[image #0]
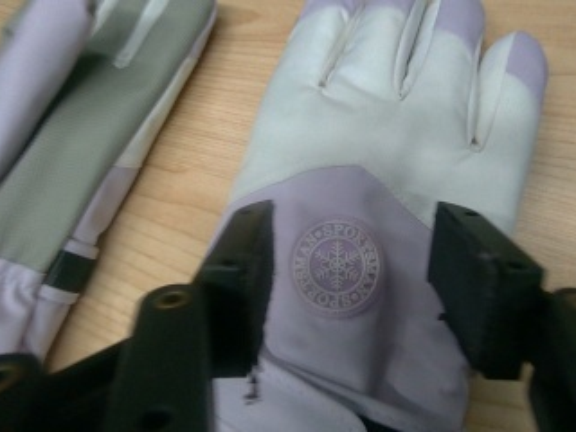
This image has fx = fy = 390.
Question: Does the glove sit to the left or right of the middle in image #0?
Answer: left

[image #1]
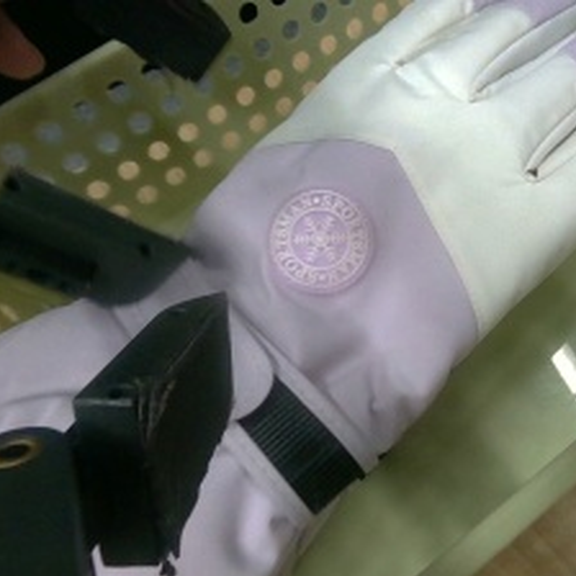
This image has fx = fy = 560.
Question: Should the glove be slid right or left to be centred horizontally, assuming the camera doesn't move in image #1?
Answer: left

